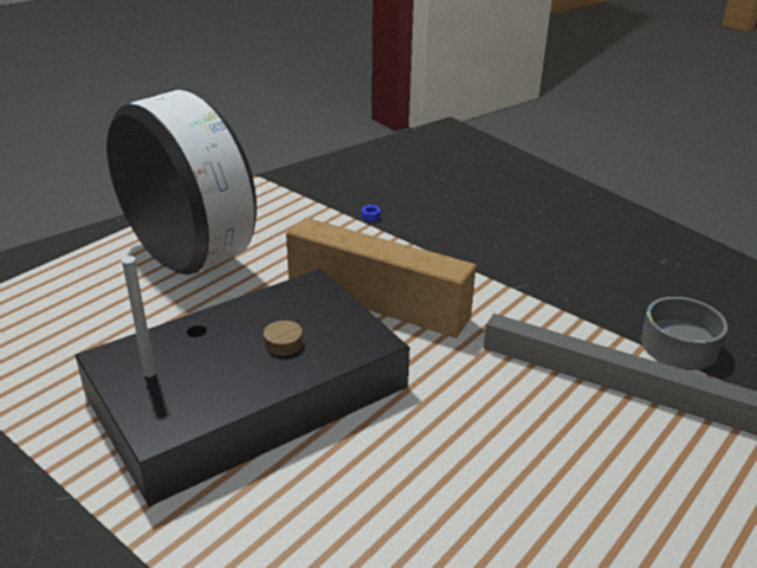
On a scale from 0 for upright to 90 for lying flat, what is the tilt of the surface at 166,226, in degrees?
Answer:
0
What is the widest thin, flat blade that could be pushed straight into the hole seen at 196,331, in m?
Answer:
0.008
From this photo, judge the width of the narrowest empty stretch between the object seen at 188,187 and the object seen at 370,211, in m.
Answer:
0.076
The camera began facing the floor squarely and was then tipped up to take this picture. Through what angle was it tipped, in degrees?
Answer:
56
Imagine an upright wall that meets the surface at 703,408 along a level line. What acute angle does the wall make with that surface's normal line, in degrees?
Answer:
90
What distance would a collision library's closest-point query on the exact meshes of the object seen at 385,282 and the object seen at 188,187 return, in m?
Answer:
0.015
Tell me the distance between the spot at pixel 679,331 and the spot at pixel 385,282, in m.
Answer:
0.135
